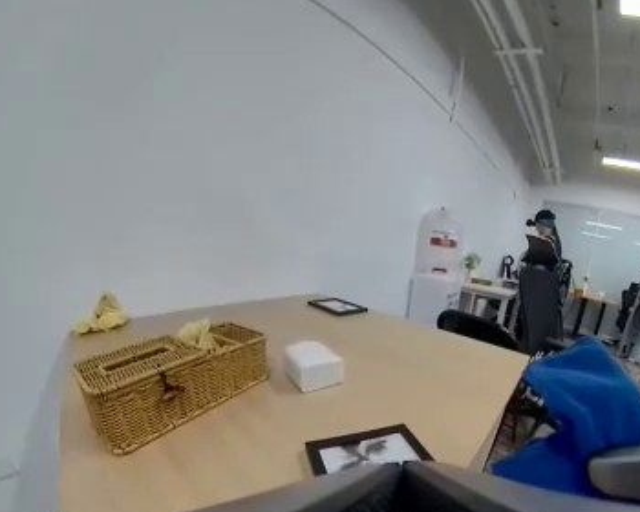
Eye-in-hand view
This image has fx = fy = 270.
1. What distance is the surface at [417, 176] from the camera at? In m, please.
1.79m.
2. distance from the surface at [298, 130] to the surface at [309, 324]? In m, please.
0.83m.
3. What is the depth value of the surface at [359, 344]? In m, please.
0.68m.
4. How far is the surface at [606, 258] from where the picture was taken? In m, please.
2.82m.
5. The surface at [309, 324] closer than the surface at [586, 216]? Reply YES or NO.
YES.
